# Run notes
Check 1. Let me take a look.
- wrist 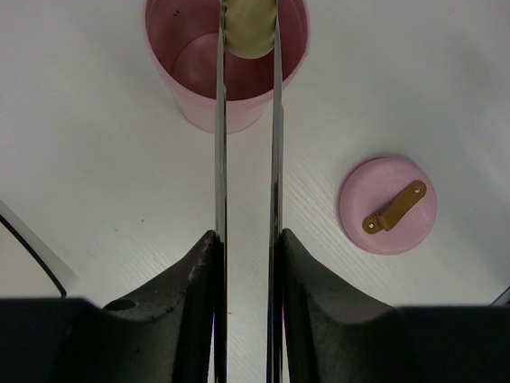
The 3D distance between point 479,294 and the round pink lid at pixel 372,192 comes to 195 mm.
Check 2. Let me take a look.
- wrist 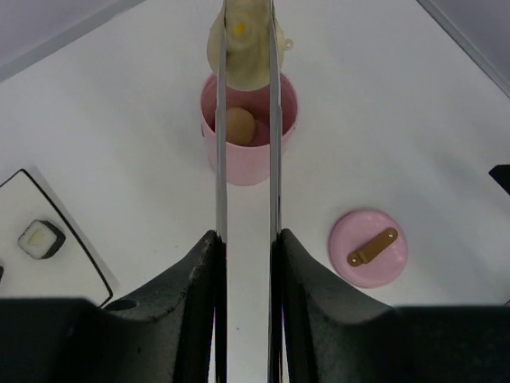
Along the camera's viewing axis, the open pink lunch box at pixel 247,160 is 396 mm out.
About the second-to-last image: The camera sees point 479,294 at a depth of 419 mm.
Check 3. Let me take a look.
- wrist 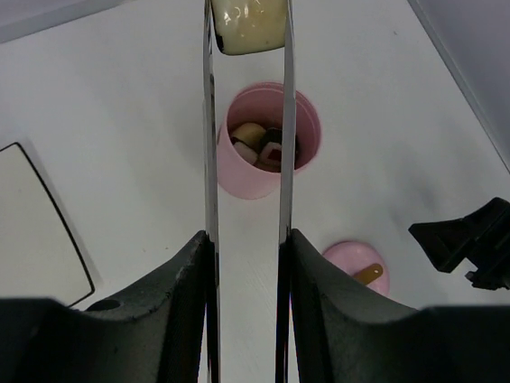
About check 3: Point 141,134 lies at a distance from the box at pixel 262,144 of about 173 mm.
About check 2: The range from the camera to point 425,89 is 566 mm.
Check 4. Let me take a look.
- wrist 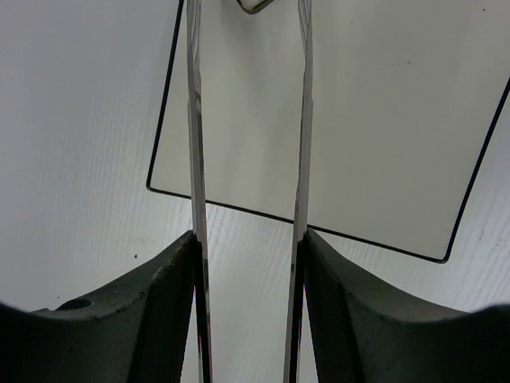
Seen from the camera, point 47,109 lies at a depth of 263 mm.
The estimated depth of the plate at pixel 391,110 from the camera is 238 mm.
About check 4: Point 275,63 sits 238 mm from the camera.
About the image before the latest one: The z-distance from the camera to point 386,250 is 535 mm.
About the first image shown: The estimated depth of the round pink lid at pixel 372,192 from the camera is 373 mm.
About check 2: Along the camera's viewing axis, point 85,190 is 491 mm out.
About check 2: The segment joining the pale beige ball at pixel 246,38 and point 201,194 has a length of 339 mm.
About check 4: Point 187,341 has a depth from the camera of 301 mm.
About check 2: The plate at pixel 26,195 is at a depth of 469 mm.
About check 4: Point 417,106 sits 236 mm from the camera.
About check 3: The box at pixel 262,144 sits 459 mm from the camera.
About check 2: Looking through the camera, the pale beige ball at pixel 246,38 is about 181 mm away.
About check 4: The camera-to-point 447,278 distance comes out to 268 mm.
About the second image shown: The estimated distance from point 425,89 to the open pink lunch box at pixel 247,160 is 354 mm.
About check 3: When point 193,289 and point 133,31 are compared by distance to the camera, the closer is point 193,289.
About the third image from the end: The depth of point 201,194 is 502 mm.
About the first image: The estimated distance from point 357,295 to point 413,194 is 328 mm.
